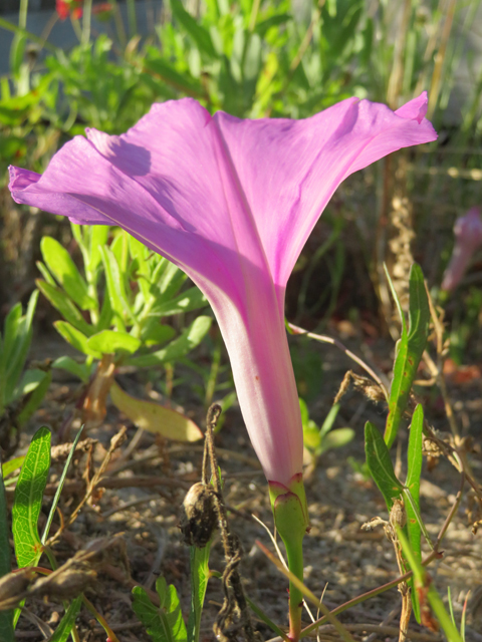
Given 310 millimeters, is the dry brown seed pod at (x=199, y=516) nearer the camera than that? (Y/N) Y
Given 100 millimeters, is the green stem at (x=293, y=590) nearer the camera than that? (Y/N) N
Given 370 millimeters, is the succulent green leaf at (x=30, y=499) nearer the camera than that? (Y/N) Y
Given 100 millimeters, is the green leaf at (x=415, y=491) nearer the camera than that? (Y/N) N
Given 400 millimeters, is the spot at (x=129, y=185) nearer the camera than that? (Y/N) Y
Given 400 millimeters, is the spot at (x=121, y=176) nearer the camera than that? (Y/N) Y
